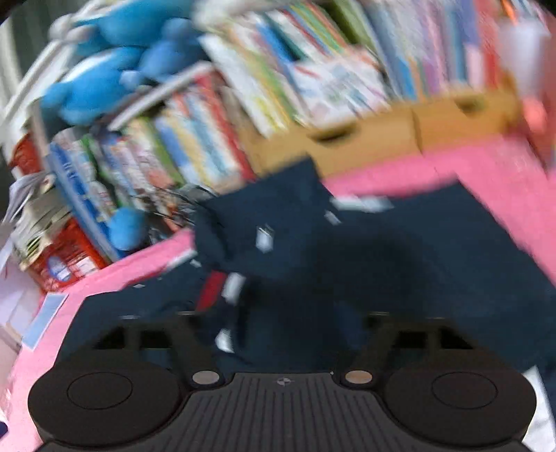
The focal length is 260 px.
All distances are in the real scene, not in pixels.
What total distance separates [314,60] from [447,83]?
209mm

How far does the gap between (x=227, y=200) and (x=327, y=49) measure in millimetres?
269

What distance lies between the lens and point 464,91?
0.922 feet

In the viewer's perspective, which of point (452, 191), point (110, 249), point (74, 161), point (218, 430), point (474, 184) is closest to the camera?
point (218, 430)

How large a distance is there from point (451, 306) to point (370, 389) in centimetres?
12.1

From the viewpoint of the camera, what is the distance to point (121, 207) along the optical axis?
38.5 cm

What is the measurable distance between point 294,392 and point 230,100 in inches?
14.72

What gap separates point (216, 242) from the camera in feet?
0.932

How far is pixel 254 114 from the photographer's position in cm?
36.9

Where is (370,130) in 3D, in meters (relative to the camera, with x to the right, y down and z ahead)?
(0.115, -0.146, 0.311)

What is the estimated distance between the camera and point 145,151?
1.192 feet

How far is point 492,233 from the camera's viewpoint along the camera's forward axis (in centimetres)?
15.1

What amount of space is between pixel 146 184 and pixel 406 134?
0.408 meters

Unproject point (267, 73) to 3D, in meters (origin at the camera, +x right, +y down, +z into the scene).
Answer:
(-0.023, -0.250, 0.332)

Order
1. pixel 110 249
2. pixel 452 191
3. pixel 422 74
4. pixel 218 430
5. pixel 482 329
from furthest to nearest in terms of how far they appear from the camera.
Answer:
pixel 110 249
pixel 422 74
pixel 452 191
pixel 482 329
pixel 218 430

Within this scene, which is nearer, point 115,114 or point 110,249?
point 115,114

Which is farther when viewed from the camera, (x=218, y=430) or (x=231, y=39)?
(x=231, y=39)

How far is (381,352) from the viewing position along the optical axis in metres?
0.068

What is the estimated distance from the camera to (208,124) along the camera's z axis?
0.347 metres

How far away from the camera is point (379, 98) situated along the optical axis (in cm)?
29.0

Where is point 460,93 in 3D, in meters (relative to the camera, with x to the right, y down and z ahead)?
(0.268, -0.223, 0.279)

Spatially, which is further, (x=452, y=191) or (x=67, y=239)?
(x=67, y=239)

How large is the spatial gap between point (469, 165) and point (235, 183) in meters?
0.334
